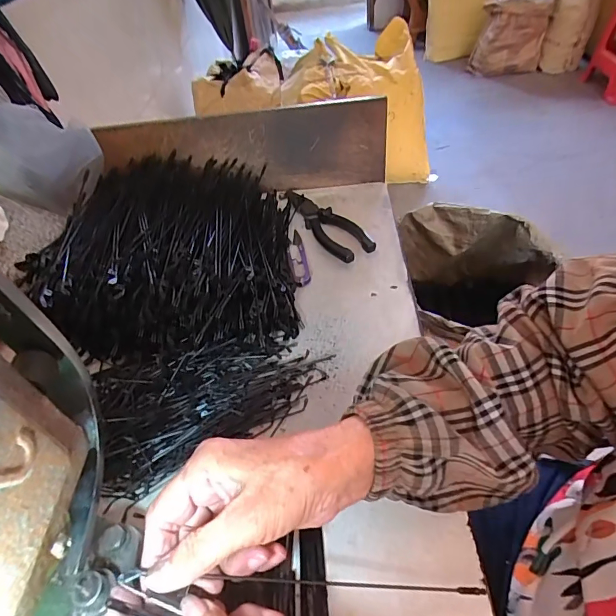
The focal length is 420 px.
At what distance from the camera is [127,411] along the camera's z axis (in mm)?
362

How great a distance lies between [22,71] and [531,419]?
0.859m

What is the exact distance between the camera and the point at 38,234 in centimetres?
49.5

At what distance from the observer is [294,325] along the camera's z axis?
0.424 metres

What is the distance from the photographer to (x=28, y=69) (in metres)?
0.690

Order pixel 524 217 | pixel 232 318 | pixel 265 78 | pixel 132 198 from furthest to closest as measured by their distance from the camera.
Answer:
pixel 524 217, pixel 265 78, pixel 132 198, pixel 232 318

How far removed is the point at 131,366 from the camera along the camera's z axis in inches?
16.13

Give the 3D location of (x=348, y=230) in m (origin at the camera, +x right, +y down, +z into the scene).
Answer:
(0.049, -0.094, 0.516)

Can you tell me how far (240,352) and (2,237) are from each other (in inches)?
12.13

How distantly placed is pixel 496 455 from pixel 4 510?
0.821ft

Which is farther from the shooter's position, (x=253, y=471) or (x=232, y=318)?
(x=232, y=318)

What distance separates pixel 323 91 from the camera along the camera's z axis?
1.364 metres

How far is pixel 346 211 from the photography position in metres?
0.540

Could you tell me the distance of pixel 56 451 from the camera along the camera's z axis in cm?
17.0

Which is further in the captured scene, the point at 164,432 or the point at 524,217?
the point at 524,217

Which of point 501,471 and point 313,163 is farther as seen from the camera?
point 313,163

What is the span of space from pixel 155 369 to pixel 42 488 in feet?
0.761

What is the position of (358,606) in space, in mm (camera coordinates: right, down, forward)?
(32, 187, 266)

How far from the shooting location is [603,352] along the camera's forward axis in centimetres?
25.5

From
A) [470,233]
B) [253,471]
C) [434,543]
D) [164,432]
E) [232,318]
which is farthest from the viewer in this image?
[470,233]

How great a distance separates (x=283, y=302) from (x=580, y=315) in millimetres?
249

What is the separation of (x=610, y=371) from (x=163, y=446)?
320mm

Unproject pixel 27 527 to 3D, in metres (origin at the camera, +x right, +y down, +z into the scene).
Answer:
(-0.099, 0.078, 0.150)
